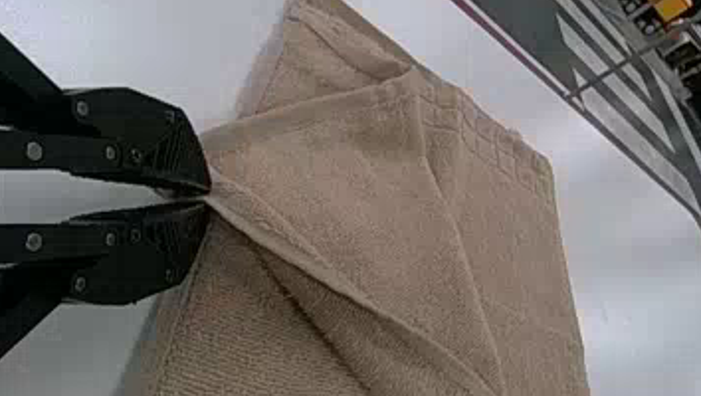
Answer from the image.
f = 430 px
Question: What's the range from the camera to the surface at (513, 343)? A rough figure will do. Don't use digits.
Answer: thirty-one centimetres

Question: Depth to the surface at (541, 234), please. A rough figure will do. Don't use digits.
Answer: forty-one centimetres

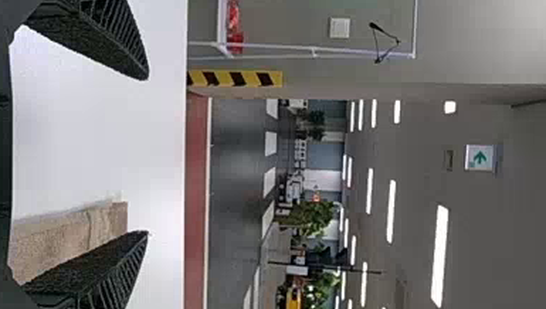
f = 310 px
Question: What's the range from the camera to the surface at (33, 92)? A rough figure will do. Don't use digits.
Answer: twenty-four centimetres

Question: Depth to the surface at (314, 281), please. A rough figure will do. Don't use digits.
Answer: one thousand one hundred forty-three centimetres

